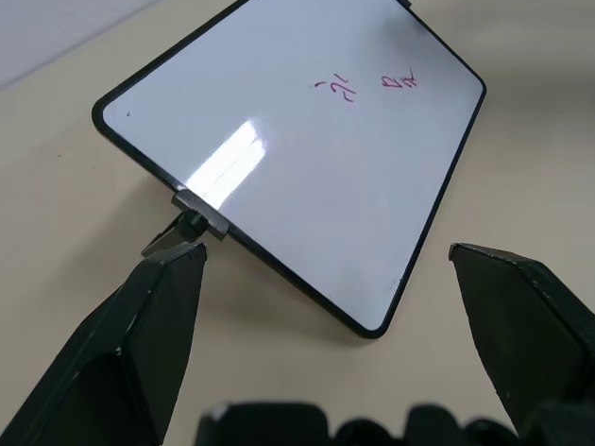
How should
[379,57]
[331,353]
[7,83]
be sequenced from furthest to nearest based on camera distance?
1. [7,83]
2. [379,57]
3. [331,353]

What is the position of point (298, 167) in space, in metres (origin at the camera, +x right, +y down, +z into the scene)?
(0.001, -0.033, 0.224)

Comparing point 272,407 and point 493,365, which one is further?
point 493,365

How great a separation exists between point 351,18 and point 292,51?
7.9 centimetres

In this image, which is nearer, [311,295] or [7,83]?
[311,295]

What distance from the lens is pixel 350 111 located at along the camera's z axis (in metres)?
0.260

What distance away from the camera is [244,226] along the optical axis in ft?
0.643

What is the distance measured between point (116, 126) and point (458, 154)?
0.813 feet

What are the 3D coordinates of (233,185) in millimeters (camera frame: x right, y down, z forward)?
(-34, -20, 201)

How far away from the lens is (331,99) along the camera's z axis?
0.837 feet

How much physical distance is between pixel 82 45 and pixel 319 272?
0.523 meters

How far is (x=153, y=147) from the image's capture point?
18.6 cm

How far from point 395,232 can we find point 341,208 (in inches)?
1.64

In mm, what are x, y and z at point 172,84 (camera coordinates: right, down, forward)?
(-69, -76, 202)

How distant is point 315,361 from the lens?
20.9 centimetres

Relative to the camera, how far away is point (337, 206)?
22.8 centimetres

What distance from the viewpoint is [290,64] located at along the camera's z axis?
248 millimetres

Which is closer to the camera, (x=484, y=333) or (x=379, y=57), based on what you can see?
(x=484, y=333)

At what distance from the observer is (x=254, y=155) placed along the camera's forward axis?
0.213m

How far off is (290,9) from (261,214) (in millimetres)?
162

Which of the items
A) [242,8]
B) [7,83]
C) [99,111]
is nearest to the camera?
[99,111]

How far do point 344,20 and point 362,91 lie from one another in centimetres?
6.7

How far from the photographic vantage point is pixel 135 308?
0.064 meters
